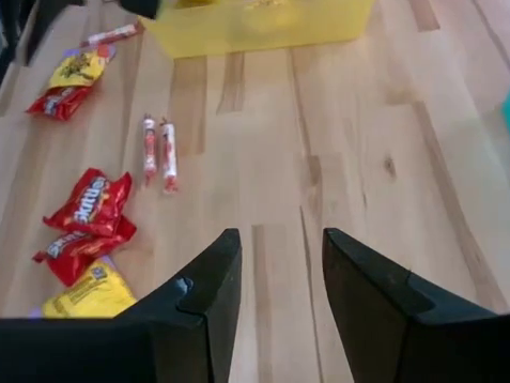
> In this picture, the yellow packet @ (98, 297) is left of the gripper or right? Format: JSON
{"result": "left"}
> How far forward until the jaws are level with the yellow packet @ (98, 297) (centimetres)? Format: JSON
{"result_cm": 13.4}
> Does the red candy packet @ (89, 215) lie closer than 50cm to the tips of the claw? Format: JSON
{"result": true}
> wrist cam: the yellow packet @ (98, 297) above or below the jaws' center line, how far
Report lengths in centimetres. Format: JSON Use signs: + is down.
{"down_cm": 12.5}
